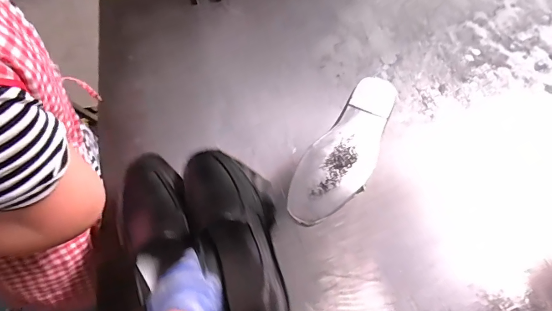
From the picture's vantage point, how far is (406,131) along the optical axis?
0.772m

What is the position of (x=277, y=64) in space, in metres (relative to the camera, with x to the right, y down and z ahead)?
(0.004, -0.231, 0.899)

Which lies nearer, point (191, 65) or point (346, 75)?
point (346, 75)

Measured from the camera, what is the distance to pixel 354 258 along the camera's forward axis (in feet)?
1.970

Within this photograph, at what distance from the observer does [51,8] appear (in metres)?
2.122

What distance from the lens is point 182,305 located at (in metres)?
0.384

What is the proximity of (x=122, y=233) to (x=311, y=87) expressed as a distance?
52.6 cm

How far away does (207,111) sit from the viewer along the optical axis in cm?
80.6

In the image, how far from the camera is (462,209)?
2.512 feet

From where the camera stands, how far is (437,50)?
88.5cm

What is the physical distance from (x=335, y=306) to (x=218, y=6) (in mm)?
834

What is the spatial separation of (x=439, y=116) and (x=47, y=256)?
2.594 feet

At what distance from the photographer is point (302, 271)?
0.582m

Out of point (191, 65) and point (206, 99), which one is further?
point (191, 65)

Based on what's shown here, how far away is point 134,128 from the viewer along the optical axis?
77.2 centimetres

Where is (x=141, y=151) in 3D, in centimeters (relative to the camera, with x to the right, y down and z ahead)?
(-28.1, -0.9, 74.3)

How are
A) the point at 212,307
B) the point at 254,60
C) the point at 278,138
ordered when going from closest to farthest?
1. the point at 212,307
2. the point at 278,138
3. the point at 254,60

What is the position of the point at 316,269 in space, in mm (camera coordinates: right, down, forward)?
(67, 188, 585)

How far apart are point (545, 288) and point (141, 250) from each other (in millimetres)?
633

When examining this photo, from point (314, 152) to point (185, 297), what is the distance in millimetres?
251

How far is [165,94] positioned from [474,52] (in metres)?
0.752

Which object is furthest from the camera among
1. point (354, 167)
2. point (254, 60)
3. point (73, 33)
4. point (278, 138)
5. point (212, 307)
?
point (73, 33)

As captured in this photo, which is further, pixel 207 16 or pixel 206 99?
pixel 207 16
